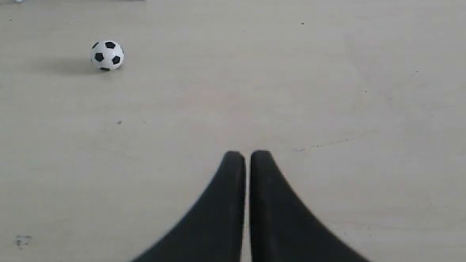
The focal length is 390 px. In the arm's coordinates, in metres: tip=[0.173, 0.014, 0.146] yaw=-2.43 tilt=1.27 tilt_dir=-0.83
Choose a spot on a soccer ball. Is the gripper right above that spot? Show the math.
Soccer ball: at (107, 55)
Where the gripper would land: below the picture
Offset right in the picture ≈ -0.164 m
Offset up in the picture ≈ 0.277 m
Picture right, in the arm's axes = (cos(yaw), sin(yaw)) = (cos(-2.43), sin(-2.43)) = (-0.757, -0.653)
Picture up, in the arm's axes = (-sin(yaw), cos(yaw)) = (0.653, -0.757)
Move = offset right × picture right + offset up × picture up = -0.164 × (-0.757, -0.653) + 0.277 × (0.653, -0.757) = (0.305, -0.103) m
New position = tip + move = (0.173, 0.014) + (0.305, -0.103) = (0.478, -0.089) m
Distance to move = √(0.305² + (-0.103)²) = 0.322 m
Lined up (within 0.02 m)? 0.322 ≥ 0.02, so no
